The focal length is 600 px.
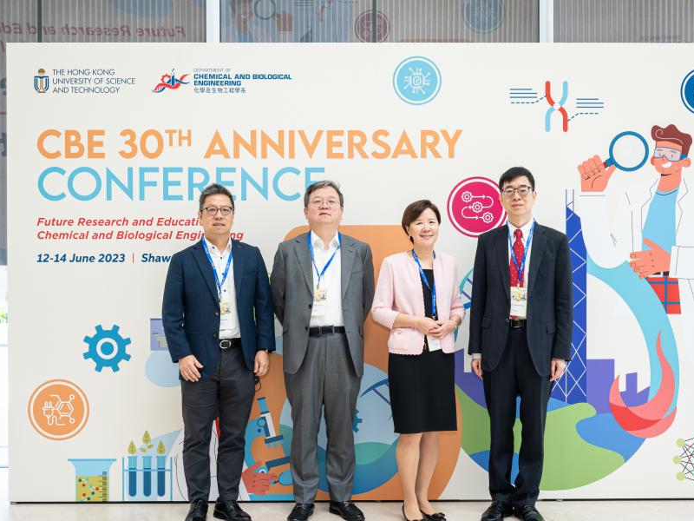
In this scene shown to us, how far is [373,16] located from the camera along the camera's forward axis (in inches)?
163

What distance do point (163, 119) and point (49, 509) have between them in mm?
2405

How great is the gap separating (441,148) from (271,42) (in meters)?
1.31

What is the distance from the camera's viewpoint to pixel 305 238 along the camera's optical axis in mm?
3398

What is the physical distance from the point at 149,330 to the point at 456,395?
74.9 inches

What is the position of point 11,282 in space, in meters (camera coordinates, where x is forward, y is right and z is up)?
(3.69, -2.01, -0.13)

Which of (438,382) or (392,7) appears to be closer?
(438,382)

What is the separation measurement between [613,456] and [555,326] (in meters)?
1.06

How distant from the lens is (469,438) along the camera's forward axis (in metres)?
3.65

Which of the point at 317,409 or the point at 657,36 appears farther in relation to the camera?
the point at 657,36

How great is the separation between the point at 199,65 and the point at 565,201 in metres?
2.37

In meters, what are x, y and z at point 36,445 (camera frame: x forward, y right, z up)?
(3.70, -1.87, -1.11)

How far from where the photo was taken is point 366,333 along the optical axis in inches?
145

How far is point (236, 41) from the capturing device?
415cm

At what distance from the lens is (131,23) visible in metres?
4.15

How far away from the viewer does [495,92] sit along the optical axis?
365 cm

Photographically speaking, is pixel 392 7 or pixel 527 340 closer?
pixel 527 340

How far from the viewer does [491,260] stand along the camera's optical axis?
327 centimetres

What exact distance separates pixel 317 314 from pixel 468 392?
3.58 feet

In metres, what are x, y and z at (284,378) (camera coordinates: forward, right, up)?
(3.43, -0.35, -0.66)

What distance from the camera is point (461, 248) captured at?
12.1 ft
